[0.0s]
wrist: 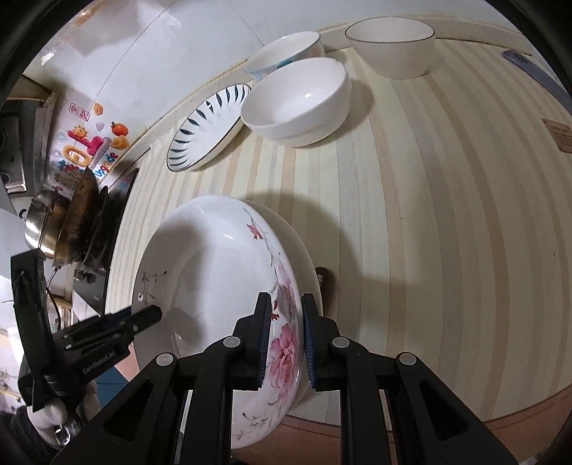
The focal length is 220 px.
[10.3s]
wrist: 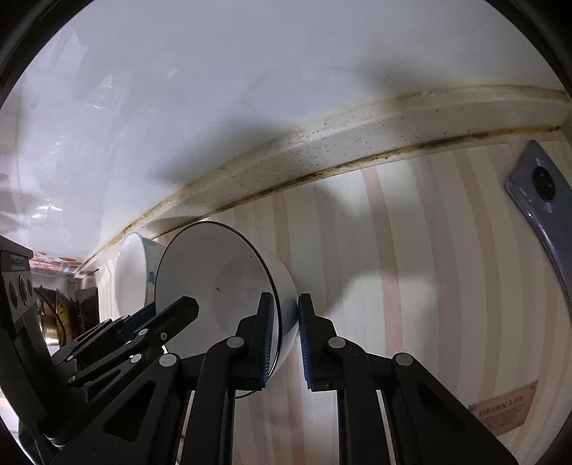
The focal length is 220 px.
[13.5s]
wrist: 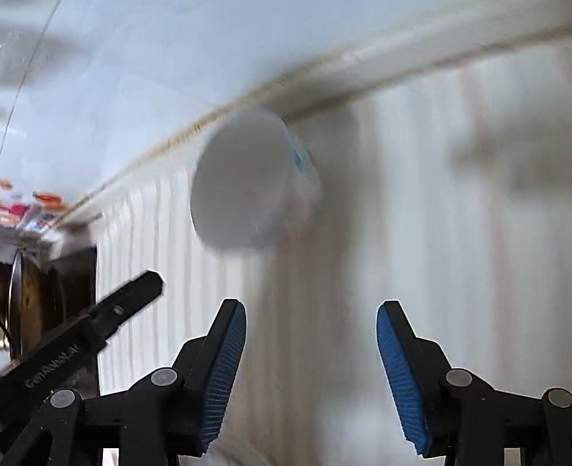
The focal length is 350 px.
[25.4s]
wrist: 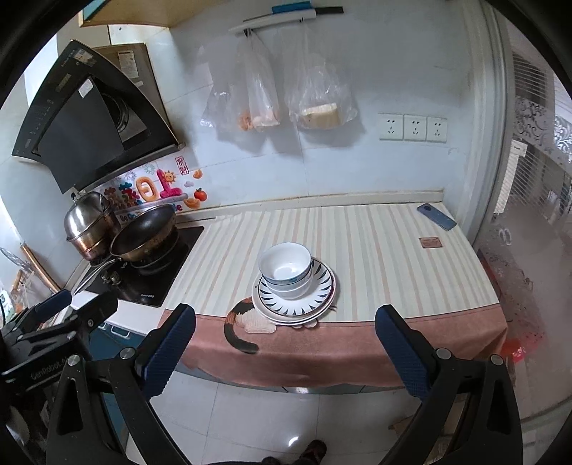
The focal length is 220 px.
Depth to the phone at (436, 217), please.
64.1 cm
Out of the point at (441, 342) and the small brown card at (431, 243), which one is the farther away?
the small brown card at (431, 243)
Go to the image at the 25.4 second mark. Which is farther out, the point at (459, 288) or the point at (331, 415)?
the point at (331, 415)
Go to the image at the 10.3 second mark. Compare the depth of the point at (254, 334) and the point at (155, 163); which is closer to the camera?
the point at (254, 334)
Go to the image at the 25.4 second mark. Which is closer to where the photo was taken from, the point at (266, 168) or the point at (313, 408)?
the point at (266, 168)
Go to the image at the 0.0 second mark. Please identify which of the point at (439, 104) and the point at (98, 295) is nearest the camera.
the point at (439, 104)
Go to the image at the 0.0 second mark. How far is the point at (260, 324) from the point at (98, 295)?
59.1 cm
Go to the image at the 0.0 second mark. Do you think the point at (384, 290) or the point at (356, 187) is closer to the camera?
the point at (384, 290)
